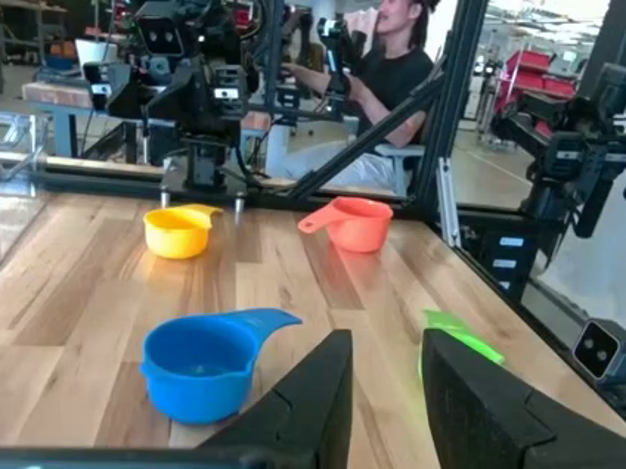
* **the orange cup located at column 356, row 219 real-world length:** 11.0cm.
